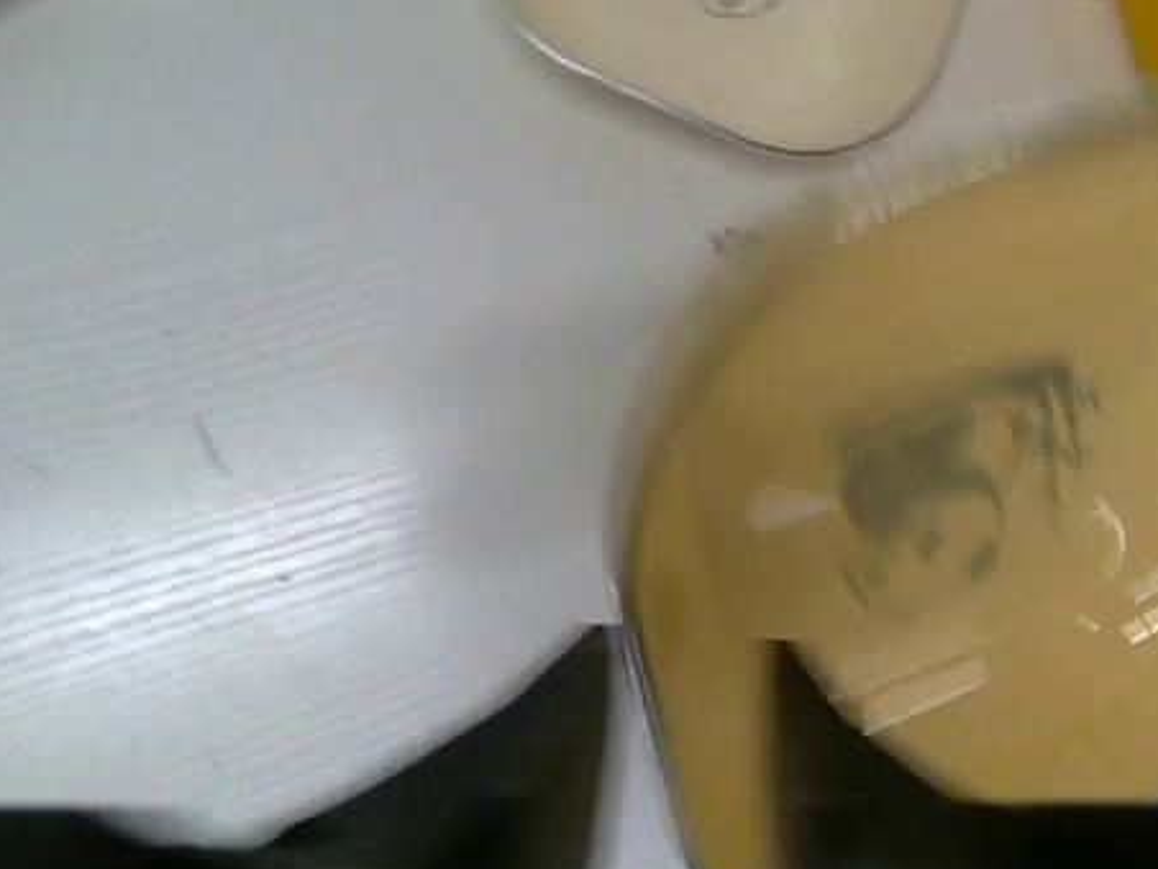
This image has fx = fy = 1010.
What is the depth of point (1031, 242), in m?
0.164
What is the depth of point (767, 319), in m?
0.151
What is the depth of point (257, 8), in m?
0.279
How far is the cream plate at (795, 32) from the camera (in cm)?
32.7
